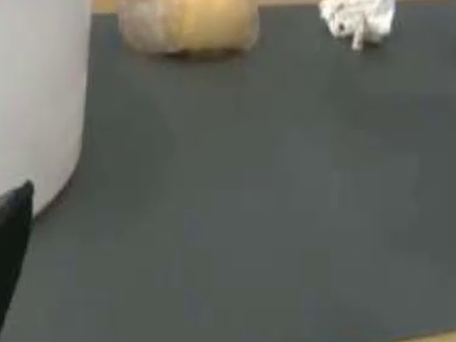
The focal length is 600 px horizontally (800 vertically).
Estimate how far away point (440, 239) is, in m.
0.248
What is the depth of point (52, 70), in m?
0.234
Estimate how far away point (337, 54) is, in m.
0.447
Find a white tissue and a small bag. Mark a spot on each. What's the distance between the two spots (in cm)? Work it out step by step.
White tissue: pixel (358, 15), depth ≈ 46.2 cm
Small bag: pixel (190, 3), depth ≈ 41.5 cm
Gap across the image ≈ 12.9 cm
Depth gap = 46.2 - 41.5 = 4.7 cm
Distance = √(gap across the image² + depth gap²) = √(12.9² + 4.7²) = 13.7 cm
